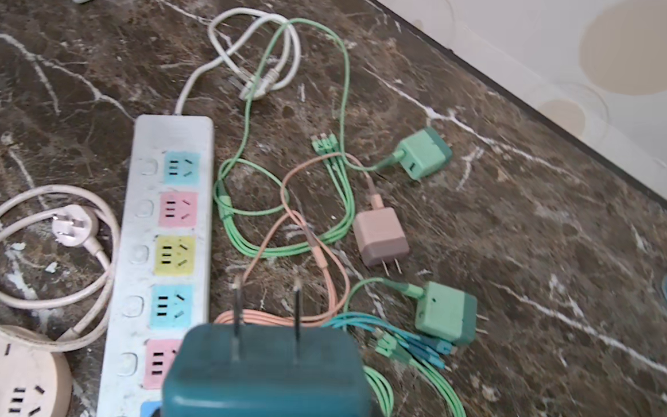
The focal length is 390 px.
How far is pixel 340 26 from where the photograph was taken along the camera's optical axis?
529 mm

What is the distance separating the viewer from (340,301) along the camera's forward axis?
0.369 metres

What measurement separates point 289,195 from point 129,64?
0.809 feet

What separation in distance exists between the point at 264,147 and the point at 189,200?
11.3 centimetres

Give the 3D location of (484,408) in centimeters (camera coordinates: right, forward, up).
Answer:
(12.6, 36.7, -16.2)

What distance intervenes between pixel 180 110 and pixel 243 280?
187mm

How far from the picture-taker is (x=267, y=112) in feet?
1.450

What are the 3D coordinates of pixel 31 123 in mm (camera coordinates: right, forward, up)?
(-325, 364, 86)

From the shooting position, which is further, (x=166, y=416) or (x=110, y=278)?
(x=110, y=278)

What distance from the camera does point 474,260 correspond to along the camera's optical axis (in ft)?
1.400

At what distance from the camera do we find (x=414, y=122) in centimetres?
48.7

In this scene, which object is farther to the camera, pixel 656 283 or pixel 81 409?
pixel 656 283

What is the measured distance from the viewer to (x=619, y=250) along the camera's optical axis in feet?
1.565

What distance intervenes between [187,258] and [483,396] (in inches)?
11.13

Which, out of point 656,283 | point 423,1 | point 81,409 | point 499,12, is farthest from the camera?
point 423,1

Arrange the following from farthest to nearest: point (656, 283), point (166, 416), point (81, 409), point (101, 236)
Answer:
1. point (656, 283)
2. point (101, 236)
3. point (81, 409)
4. point (166, 416)

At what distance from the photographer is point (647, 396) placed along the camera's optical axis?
41.2cm

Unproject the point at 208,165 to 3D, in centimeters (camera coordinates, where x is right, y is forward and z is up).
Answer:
(-12.3, 36.2, 3.9)

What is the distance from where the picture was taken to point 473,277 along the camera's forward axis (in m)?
0.418

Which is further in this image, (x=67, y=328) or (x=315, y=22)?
(x=315, y=22)

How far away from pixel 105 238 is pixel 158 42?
0.247 metres

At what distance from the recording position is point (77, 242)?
31.4 centimetres

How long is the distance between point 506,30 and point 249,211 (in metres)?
0.399
